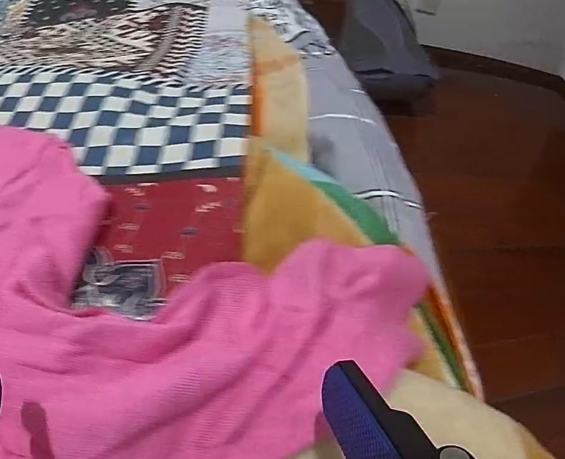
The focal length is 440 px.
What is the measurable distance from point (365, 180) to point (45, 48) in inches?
11.98

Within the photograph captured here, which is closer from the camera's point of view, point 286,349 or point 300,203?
point 286,349

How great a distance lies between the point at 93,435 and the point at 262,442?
0.058 m

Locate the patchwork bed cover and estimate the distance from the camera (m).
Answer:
[101,114], 0.238 m

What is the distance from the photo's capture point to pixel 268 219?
0.218 m

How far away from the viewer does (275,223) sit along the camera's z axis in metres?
0.218

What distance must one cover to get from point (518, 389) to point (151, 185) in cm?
99.5

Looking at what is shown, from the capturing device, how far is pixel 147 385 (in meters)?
0.131

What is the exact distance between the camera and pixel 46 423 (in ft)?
0.388

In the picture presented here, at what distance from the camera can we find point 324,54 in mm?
501

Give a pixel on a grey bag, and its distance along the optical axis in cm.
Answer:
(384, 28), 118.3 cm

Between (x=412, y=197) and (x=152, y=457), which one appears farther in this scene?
(x=412, y=197)

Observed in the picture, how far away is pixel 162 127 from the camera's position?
233 millimetres

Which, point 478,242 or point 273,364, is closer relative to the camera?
point 273,364

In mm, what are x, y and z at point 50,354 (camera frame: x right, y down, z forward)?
(-74, 41, 126)

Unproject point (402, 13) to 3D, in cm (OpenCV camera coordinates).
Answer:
(41.6, -66.3, 124.7)

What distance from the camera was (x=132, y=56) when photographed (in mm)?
326

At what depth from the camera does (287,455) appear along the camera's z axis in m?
0.145

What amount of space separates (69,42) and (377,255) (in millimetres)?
358
